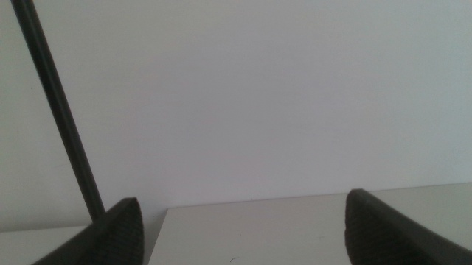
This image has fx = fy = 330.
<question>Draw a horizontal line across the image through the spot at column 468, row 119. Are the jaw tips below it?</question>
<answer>Yes</answer>
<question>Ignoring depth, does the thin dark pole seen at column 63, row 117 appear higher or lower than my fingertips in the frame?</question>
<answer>Higher</answer>
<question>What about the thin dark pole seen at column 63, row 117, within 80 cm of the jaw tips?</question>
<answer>Yes</answer>
